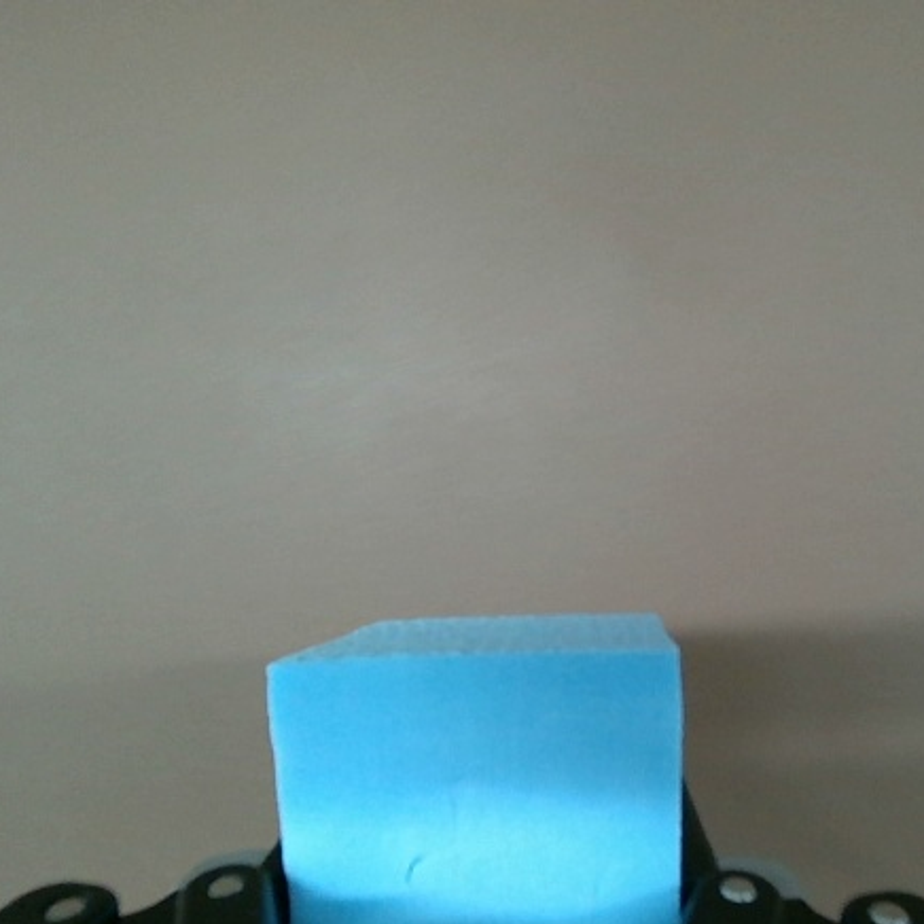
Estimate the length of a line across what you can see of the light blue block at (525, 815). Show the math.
True size: about 5.5 cm
Edge pixels: (280, 815), (679, 815)
Size in pixels = 679 - 280 = 399 px
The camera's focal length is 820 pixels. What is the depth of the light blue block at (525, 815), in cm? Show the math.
Depth = focal length * true size / size in pixels = 820 * 5.5 / 399 = 11.3 cm
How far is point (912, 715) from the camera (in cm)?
28.6
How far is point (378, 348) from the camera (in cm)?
29.2
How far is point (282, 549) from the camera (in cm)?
29.4
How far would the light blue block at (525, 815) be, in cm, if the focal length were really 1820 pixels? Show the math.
Depth = focal length * true size / size in pixels = 1820 * 5.5 / 399 = 25.1 cm
